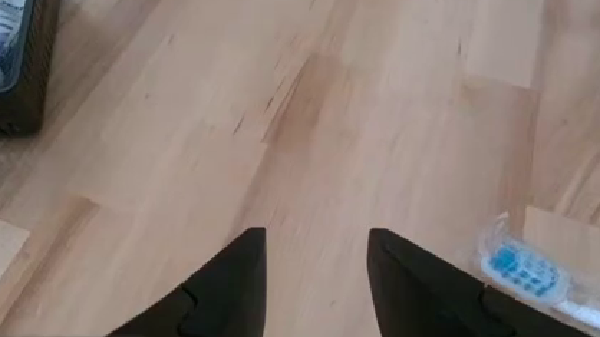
Q: In terms of distance from the camera, does the spot at (497, 241) exceed the spot at (462, 36)? Yes or no?
A: No
Q: Estimate how far from the lens the spot at (267, 33) is. In mm, please. Roughly is fine.
A: Roughly 301 mm
Q: Figure out the depth difference between the spot at (164, 81) and the closer spot at (474, 243)
In mm, please. Roughly is fine.
A: Roughly 43 mm
Q: Does the gap between the lens and the spot at (544, 291) exceed 100 mm? Yes or no?
A: Yes
